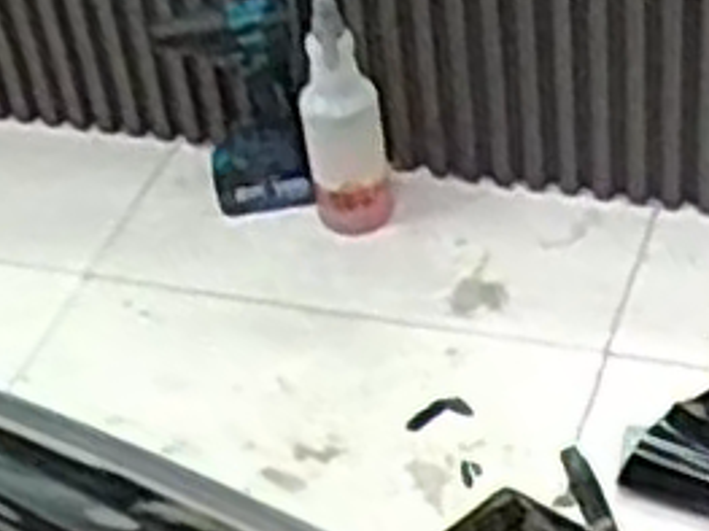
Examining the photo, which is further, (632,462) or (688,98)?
(688,98)

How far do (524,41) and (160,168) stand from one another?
47.7 centimetres

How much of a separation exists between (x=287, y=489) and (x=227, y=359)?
0.192 metres

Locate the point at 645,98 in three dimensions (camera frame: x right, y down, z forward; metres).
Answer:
(0.309, -0.177, 1.764)

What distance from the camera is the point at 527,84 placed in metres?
1.764

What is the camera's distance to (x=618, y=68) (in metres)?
1.739

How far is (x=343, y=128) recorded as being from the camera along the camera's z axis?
5.732 ft

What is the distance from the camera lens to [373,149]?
1796mm

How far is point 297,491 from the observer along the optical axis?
62.73 inches

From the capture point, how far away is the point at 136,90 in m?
2.149

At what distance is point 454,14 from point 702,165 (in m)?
0.325

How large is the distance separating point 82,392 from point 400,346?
13.09 inches

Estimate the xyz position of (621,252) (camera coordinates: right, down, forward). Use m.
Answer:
(0.286, -0.015, 1.779)

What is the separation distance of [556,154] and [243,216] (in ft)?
1.182

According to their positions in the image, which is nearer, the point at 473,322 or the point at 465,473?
the point at 465,473

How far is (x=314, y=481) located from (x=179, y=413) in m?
0.172

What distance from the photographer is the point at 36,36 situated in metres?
2.216

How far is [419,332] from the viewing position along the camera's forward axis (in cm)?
174.9

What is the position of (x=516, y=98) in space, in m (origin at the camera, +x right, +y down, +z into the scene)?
(0.172, -0.178, 1.777)

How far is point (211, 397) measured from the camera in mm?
1702

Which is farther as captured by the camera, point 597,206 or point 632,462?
point 597,206
